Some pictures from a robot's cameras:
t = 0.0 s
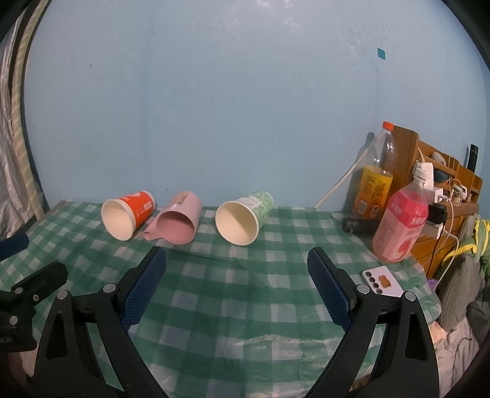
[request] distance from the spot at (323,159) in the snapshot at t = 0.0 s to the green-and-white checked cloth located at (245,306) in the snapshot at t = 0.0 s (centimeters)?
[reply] 37 cm
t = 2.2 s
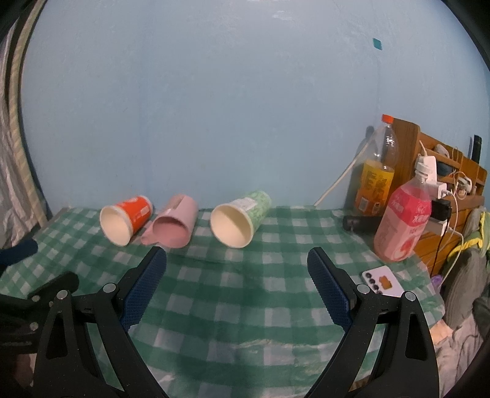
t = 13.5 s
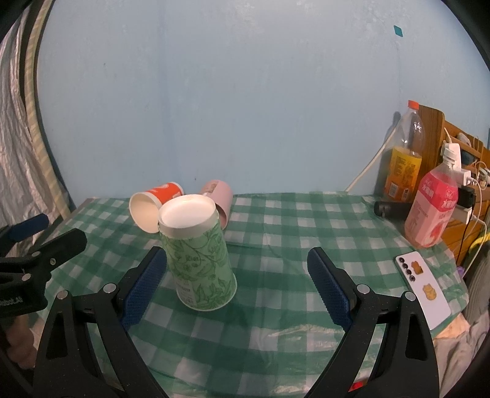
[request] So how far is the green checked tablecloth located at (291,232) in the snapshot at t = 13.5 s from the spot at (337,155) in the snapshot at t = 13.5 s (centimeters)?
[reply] 22 cm
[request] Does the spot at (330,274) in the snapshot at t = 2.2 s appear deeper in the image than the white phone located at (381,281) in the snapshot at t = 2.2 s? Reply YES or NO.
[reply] NO
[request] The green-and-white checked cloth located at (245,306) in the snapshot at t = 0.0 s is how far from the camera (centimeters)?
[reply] 23 cm
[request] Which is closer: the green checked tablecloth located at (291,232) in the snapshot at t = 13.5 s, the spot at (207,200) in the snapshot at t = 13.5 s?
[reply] the spot at (207,200) in the snapshot at t = 13.5 s
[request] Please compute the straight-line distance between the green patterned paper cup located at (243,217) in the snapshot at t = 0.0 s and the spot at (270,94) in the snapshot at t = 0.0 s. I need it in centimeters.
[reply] 26 cm
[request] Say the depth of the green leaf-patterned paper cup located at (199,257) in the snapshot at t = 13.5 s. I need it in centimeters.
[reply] 17 cm
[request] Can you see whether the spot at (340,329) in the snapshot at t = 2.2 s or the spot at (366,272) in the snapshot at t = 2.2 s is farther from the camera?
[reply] the spot at (366,272) in the snapshot at t = 2.2 s
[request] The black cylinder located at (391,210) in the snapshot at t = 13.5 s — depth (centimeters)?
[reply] 33 cm
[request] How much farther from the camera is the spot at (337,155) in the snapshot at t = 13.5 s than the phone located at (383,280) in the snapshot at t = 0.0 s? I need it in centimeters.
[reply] 14 cm
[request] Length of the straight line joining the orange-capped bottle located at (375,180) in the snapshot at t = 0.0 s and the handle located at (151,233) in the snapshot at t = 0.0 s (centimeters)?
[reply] 51 cm
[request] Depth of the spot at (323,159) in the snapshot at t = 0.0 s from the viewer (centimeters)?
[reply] 42 cm
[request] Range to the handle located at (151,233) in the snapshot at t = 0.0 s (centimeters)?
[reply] 33 cm
